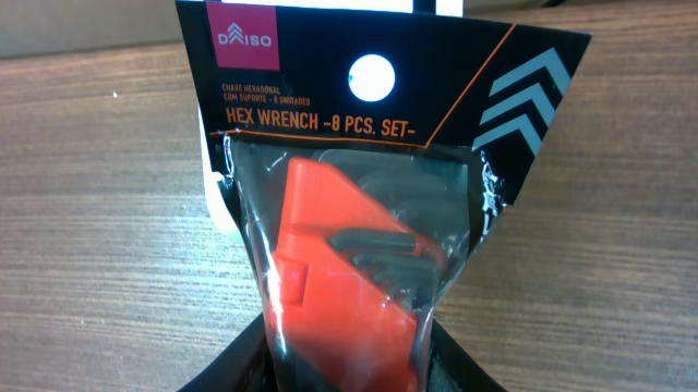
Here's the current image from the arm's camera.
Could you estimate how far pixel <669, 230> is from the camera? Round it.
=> About 6 in
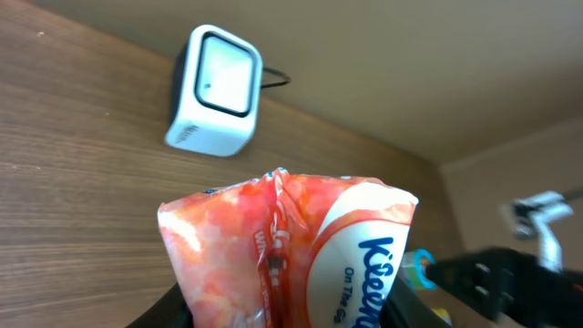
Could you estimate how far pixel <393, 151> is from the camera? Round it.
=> About 28 in
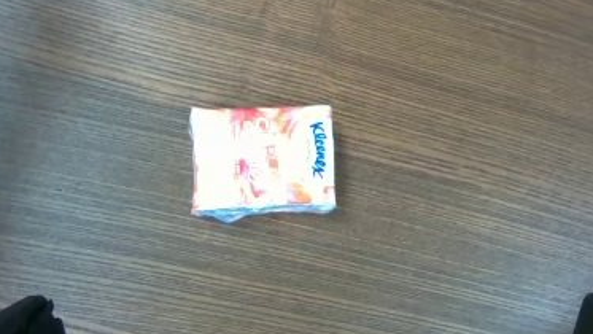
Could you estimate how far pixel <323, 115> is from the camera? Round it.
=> About 10 in
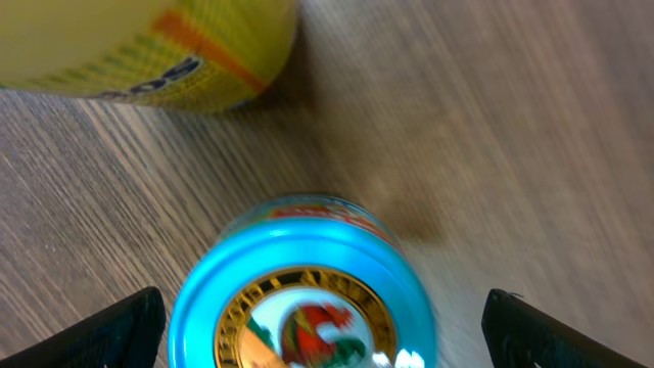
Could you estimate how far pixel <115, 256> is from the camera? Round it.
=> About 5 in
